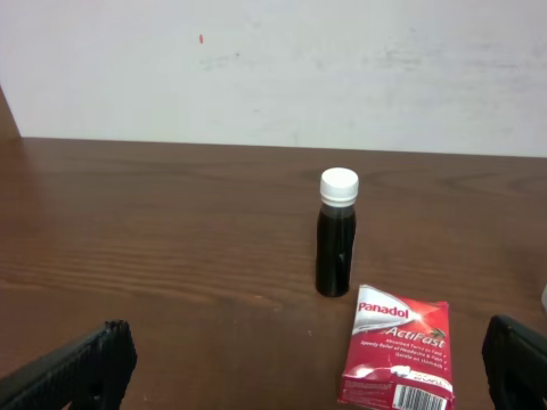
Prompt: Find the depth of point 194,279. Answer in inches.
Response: ~14.2 in

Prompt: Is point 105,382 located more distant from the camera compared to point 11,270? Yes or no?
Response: no

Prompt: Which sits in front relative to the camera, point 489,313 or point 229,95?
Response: point 489,313

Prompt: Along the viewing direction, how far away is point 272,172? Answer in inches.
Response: ~21.4 in

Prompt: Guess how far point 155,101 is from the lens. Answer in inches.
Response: ~24.2 in

